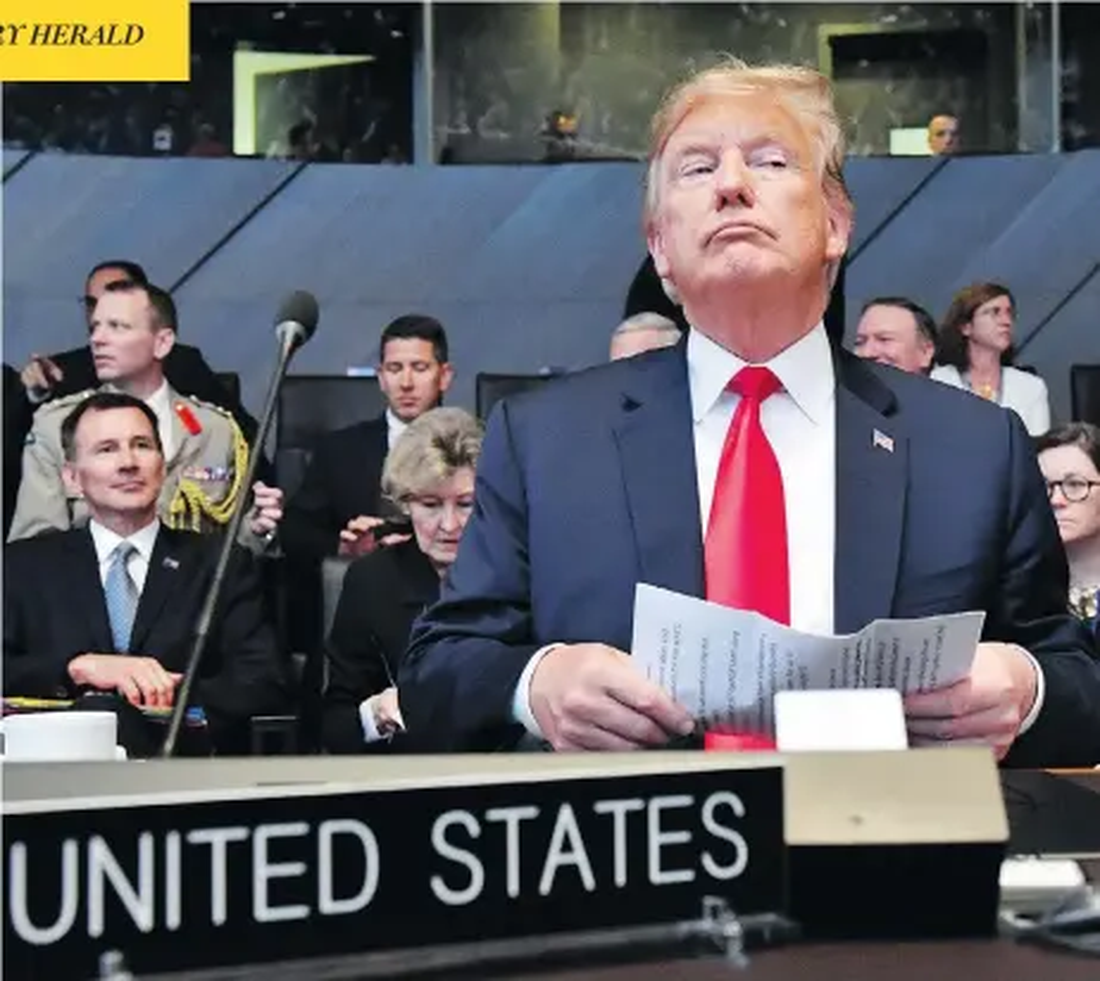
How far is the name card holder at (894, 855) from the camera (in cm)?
87.5
